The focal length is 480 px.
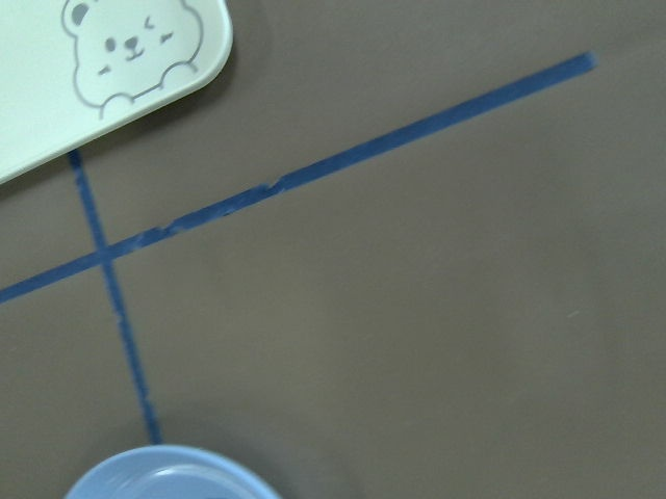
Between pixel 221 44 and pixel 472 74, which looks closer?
pixel 472 74

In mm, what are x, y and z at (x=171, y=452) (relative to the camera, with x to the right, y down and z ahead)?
(-99, 125, 293)

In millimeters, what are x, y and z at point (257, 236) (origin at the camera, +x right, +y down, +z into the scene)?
(-49, -7, 305)

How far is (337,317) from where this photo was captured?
0.29 meters

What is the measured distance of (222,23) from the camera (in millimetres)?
301

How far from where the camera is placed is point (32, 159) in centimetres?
33.7

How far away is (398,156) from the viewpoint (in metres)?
0.28

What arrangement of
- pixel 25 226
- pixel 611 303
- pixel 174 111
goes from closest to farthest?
pixel 611 303
pixel 174 111
pixel 25 226

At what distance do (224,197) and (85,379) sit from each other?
16.7 centimetres

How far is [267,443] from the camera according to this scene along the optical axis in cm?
30.7

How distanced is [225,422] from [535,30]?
29.9cm

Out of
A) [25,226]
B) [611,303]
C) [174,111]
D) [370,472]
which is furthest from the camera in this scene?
[25,226]

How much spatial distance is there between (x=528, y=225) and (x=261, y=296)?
16.4cm

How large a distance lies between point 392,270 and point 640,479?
174 millimetres

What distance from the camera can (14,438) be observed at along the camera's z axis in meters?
0.36

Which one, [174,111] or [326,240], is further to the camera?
[174,111]

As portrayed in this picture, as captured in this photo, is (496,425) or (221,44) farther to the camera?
(221,44)

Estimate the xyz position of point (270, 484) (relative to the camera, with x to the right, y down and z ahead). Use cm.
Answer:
(-4.1, 15.2, 30.7)

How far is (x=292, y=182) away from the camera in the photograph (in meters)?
0.30

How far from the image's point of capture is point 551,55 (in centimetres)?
26.0

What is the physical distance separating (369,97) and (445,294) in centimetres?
12.4

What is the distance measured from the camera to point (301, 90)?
29.4 cm

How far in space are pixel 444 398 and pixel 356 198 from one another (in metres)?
0.13
